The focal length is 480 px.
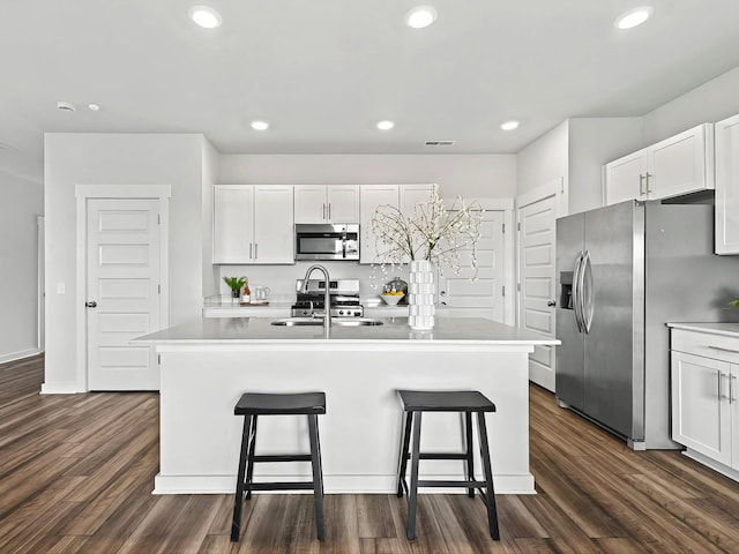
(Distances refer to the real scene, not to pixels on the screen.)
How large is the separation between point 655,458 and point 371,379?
199cm

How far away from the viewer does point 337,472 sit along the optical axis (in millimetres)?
2588

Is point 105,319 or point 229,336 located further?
point 105,319

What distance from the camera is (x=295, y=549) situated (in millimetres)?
2029

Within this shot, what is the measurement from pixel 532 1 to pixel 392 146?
278 cm

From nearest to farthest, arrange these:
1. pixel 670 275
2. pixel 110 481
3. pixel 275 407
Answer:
pixel 275 407 < pixel 110 481 < pixel 670 275

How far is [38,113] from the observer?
425 cm

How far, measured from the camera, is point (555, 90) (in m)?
3.76

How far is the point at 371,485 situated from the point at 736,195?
2827 millimetres

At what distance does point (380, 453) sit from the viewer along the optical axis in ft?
8.51

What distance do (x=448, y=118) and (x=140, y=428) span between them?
3679 millimetres

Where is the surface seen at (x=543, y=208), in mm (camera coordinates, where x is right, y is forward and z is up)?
(1807, 4992, 714)

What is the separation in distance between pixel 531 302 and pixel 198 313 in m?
3.55

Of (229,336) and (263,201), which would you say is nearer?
(229,336)

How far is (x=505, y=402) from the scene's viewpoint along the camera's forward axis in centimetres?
261

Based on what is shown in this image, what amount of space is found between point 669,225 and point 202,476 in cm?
330

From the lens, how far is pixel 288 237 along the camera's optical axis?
528 centimetres

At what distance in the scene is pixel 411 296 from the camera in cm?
282

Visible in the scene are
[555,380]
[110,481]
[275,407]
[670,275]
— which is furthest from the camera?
[555,380]

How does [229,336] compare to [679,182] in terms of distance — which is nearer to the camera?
[229,336]

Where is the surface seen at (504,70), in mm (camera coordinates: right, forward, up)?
(953, 3402, 1461)

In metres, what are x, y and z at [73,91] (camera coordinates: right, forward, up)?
(-2.31, 3.75, 1.45)

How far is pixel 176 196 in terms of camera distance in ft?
15.8
